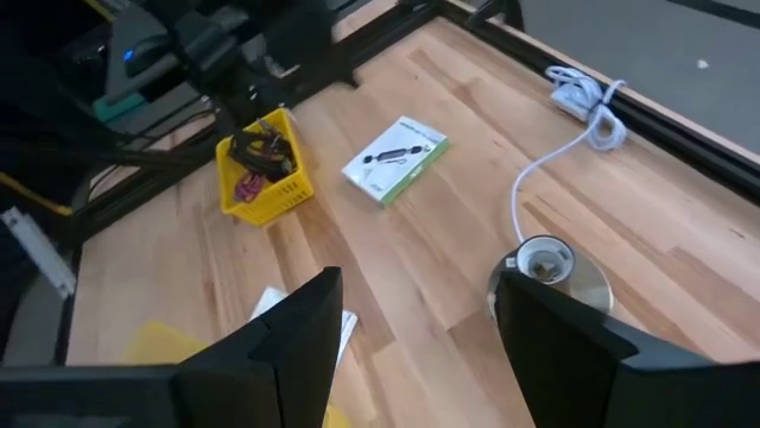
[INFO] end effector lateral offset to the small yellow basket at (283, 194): 14.5 cm left
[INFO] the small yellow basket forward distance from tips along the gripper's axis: 37.3 cm
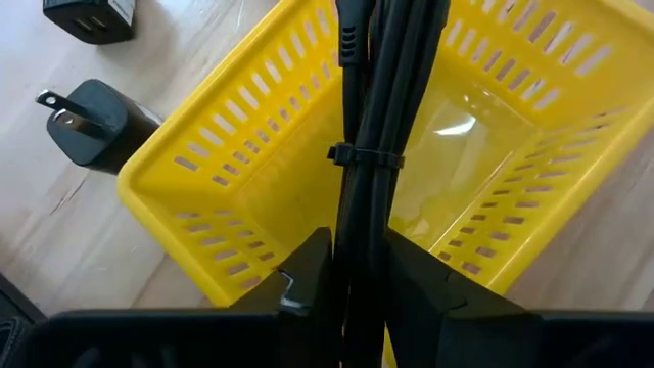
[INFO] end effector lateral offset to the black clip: 0.6 cm left
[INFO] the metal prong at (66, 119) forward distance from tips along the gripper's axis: 4.0 cm
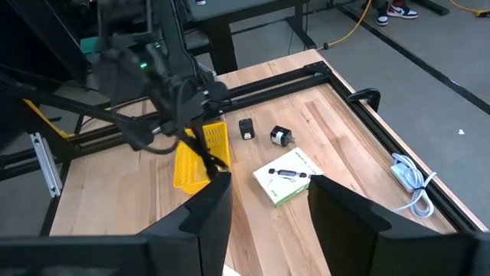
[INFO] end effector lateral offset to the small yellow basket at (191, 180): 13.5 cm left
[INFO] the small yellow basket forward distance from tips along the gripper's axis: 36.8 cm
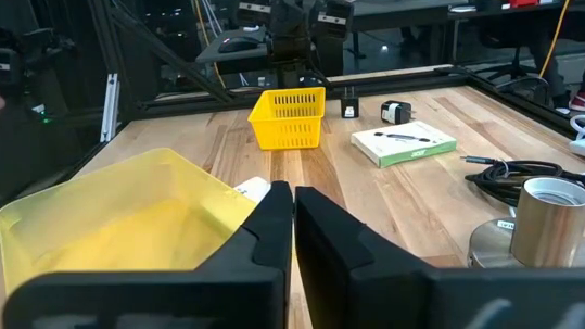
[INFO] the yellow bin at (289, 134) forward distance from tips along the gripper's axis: 41.6 cm
